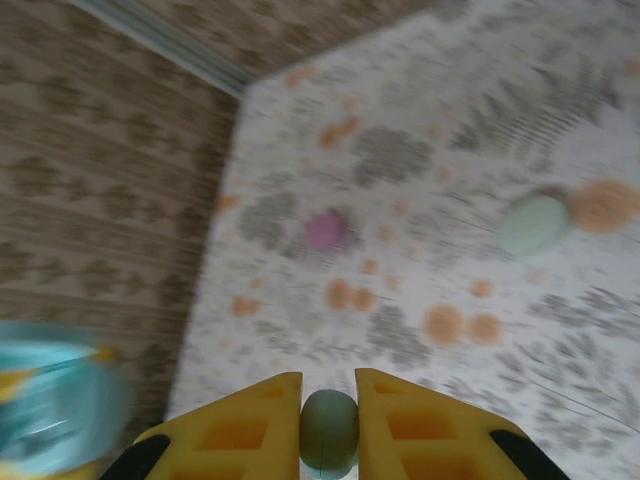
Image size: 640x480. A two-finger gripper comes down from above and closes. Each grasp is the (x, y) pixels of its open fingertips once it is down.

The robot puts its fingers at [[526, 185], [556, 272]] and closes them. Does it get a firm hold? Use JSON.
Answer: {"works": true}

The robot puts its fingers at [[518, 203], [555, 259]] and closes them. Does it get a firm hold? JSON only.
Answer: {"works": true}

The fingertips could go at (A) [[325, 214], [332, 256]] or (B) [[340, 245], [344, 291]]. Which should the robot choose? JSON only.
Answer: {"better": "A", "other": "finger_hits_object"}

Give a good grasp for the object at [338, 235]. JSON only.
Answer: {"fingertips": [[311, 255], [343, 205]]}

